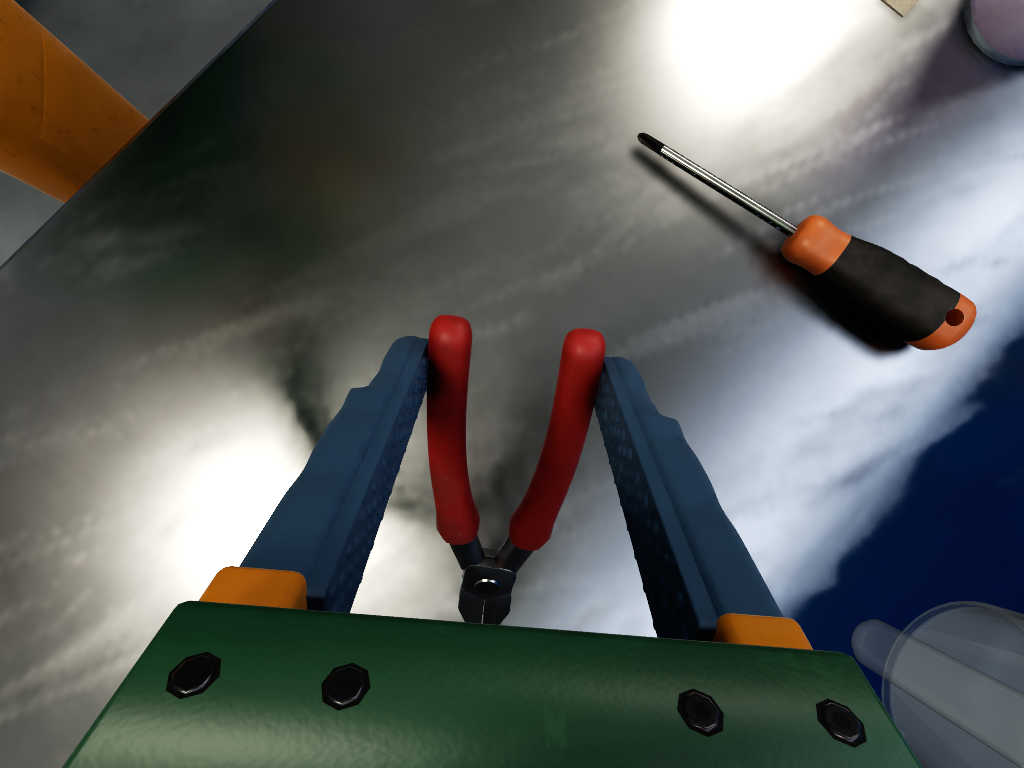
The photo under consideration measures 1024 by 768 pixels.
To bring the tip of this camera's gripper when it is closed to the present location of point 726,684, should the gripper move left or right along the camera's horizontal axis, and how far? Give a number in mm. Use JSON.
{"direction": "right", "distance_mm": 23}

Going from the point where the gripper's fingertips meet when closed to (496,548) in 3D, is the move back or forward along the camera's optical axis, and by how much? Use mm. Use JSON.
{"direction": "forward", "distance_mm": 109}

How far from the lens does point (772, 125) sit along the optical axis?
0.989 ft

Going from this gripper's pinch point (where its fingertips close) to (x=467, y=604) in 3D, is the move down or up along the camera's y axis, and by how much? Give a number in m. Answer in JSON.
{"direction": "down", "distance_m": 0.107}

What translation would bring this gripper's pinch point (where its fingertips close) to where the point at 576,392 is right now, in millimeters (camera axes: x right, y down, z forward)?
(20, 7, -9)

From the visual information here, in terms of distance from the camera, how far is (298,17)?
29.4 centimetres

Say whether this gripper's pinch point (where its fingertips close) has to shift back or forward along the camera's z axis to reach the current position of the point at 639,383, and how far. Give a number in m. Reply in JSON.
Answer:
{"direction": "back", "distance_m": 0.019}

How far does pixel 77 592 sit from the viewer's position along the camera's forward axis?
266 millimetres

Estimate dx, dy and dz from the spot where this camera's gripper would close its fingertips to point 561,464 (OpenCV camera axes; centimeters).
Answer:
(1.7, 3.3, 1.0)

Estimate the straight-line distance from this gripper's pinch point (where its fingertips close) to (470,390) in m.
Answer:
0.12

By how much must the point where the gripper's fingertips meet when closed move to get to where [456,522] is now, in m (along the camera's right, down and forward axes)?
(-0.022, 0.058, 0.030)

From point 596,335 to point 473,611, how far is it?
0.519 feet

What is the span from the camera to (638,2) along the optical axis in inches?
11.94

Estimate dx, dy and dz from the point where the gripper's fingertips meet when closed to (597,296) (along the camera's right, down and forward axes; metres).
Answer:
(0.048, -0.045, 0.121)

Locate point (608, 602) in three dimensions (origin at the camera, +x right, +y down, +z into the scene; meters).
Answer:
(0.052, 0.118, 0.277)

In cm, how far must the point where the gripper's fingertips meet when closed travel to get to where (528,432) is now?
11.8

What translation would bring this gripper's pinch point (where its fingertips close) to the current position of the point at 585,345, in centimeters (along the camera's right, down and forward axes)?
(2.1, -0.7, -1.8)

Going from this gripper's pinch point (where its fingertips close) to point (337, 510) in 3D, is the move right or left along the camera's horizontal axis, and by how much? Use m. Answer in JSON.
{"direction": "left", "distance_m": 0.031}
